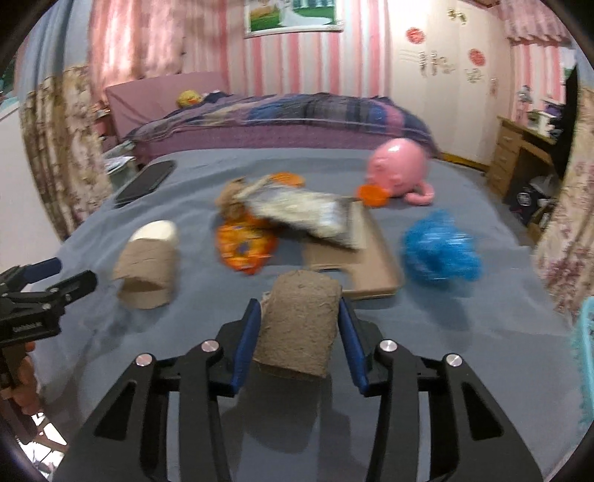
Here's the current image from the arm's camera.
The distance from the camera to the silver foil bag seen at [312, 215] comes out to 0.205m.
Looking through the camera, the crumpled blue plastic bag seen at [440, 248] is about 0.151m away.
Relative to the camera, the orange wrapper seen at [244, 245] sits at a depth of 0.204m.
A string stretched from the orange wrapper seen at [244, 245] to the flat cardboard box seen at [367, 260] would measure 0.110m.
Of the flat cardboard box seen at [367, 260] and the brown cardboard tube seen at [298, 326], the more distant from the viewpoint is the flat cardboard box.
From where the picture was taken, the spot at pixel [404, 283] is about 0.175m away.
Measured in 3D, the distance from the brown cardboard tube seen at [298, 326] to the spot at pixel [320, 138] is 1.151m.
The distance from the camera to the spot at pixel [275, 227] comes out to 0.238m.
